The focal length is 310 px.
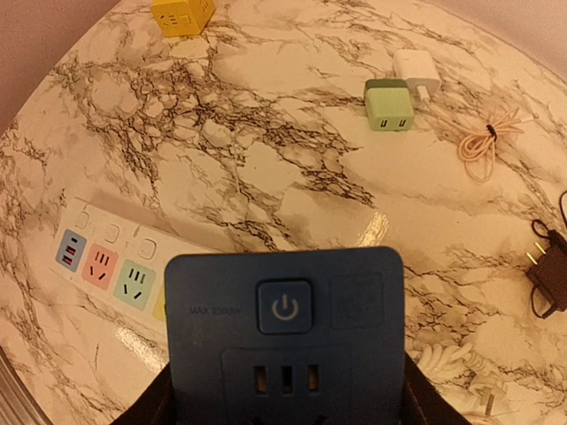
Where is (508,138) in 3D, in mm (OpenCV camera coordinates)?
(244, -76, 252)

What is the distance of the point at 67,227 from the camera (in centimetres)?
24.9

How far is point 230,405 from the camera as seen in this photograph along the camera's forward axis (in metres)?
0.064

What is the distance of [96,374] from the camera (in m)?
0.231

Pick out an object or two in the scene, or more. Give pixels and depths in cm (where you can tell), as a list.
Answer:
- black plug (545, 277)
- power button (283, 306): 6.7 cm

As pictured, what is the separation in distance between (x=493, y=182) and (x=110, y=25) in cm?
59.1

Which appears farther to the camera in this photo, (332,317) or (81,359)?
(81,359)

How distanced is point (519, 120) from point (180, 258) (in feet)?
1.197

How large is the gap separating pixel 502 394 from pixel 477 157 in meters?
0.221

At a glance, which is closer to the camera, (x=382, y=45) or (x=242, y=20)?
(x=382, y=45)

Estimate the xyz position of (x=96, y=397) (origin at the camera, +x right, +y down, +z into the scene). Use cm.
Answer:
(-17.6, 18.3, 22.3)

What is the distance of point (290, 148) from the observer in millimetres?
277

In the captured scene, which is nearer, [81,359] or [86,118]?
[81,359]

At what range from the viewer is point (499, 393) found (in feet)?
0.599

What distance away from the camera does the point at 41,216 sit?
11.65 inches

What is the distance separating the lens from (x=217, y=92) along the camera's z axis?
1.018 feet

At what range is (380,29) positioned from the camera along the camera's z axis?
31.5 cm

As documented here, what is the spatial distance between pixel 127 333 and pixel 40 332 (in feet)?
0.420
